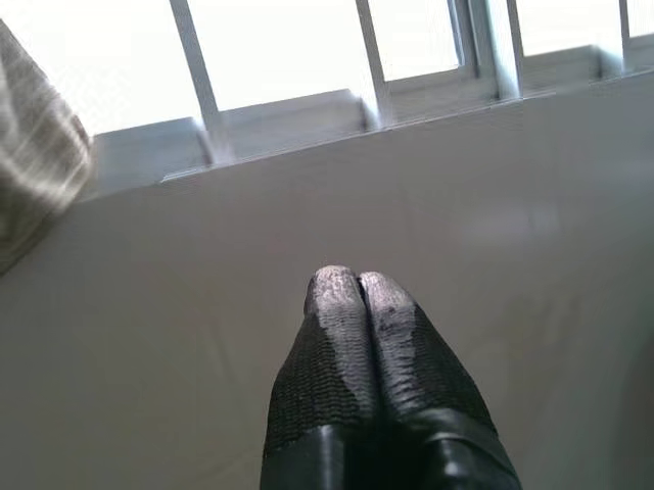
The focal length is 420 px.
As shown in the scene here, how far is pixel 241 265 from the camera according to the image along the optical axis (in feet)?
1.092

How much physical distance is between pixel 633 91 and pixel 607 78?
0.380ft

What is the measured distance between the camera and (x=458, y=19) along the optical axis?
49.1cm

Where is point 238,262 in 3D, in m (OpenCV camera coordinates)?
(-0.072, 0.015, 0.332)

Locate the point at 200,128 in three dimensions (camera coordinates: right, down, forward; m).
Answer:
(-0.110, -0.100, 0.358)

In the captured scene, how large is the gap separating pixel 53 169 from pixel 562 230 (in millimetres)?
494

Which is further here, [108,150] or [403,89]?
[403,89]

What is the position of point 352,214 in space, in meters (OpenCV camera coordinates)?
(0.021, -0.025, 0.361)

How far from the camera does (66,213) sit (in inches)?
11.01

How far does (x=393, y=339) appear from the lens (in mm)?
67

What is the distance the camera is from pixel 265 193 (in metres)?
0.332

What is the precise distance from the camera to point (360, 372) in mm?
62

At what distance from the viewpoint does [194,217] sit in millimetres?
315

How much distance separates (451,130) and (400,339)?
361 millimetres

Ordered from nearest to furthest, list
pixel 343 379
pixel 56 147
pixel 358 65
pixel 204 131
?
pixel 343 379 → pixel 56 147 → pixel 204 131 → pixel 358 65

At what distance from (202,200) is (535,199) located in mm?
344

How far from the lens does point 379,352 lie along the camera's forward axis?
0.066 metres

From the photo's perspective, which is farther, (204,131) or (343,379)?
(204,131)

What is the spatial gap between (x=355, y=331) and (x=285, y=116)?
37.4 centimetres

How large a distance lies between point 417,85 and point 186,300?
0.339 metres

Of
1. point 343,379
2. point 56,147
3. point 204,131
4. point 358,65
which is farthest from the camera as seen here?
point 358,65

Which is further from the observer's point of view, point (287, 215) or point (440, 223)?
point (440, 223)

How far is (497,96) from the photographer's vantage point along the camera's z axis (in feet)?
1.672
